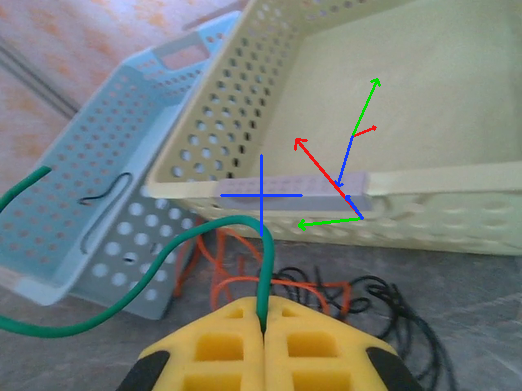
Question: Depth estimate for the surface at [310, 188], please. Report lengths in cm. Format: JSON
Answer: {"value_cm": 13}

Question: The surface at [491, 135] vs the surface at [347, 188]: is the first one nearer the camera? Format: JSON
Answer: {"value": false}

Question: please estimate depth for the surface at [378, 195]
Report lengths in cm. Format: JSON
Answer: {"value_cm": 12}

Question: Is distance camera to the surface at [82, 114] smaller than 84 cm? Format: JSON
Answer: {"value": true}

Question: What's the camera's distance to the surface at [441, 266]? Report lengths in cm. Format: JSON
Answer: {"value_cm": 17}

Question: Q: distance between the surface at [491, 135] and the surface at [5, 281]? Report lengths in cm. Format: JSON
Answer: {"value_cm": 33}

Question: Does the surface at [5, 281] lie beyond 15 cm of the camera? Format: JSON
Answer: {"value": true}

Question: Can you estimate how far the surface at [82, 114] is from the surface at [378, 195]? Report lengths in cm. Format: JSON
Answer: {"value_cm": 38}

